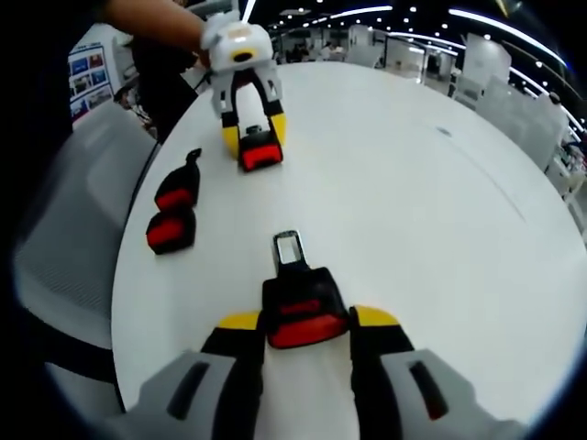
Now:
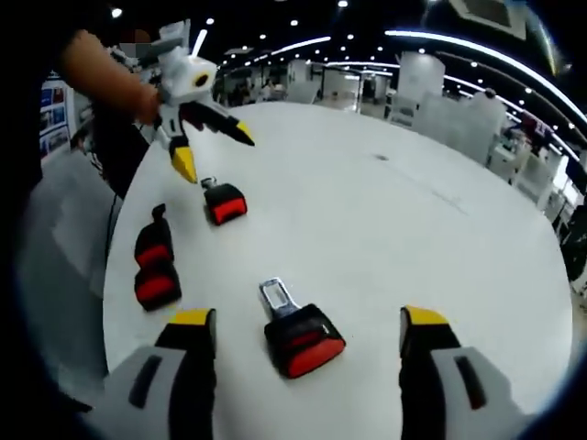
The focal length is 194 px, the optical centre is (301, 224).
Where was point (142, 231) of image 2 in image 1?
[170, 174]
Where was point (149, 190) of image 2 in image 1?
[190, 136]
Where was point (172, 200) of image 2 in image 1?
[210, 145]
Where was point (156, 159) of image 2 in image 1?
[202, 108]
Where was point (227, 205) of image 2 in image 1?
[260, 153]
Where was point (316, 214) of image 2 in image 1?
[359, 174]
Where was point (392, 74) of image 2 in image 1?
[457, 54]
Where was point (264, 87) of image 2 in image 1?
[324, 48]
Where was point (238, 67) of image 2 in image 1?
[295, 28]
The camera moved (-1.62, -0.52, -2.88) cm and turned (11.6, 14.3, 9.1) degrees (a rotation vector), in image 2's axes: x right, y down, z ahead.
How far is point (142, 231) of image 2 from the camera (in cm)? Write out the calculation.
Match in image 1: (170, 174)
Lens distortion: too large to triangulate
Estimated depth ≈ 19.7 cm
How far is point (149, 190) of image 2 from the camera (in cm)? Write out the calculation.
Match in image 1: (190, 136)
Lens distortion: too large to triangulate
Estimated depth ≈ 33.8 cm
